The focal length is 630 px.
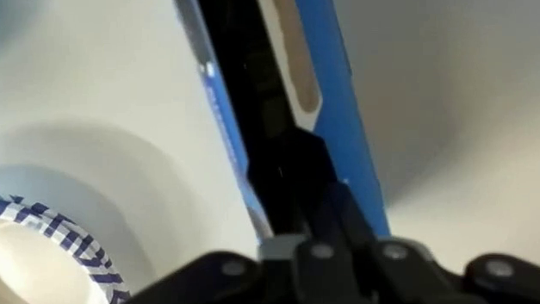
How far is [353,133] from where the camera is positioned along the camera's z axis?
18.2 centimetres

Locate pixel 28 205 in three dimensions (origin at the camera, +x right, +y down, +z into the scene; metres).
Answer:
(-0.135, 0.030, 0.341)

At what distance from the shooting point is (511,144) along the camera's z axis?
1.095ft

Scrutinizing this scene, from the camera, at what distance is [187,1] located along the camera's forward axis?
0.149m

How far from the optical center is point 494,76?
320mm

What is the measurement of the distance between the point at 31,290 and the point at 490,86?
308mm

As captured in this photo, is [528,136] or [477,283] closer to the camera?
[477,283]

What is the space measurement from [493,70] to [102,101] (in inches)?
7.98

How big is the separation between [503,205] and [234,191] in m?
0.144

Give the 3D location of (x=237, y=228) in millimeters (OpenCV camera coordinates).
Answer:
(-20, 46, 375)

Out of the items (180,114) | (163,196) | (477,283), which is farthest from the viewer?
(163,196)

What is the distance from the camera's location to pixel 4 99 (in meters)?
0.354

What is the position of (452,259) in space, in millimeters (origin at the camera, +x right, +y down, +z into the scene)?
(101, 61, 367)

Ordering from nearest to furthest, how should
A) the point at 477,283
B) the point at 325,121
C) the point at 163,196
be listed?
the point at 477,283, the point at 325,121, the point at 163,196

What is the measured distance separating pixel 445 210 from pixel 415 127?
0.172 ft

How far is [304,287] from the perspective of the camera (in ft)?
0.369

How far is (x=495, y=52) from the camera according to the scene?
1.034 ft

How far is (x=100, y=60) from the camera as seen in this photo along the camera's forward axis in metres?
0.338

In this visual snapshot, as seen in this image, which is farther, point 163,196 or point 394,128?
point 163,196

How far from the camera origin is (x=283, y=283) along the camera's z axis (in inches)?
4.94

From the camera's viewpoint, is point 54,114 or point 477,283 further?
point 54,114

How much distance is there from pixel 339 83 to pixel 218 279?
0.079m

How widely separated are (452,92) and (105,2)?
0.597 feet
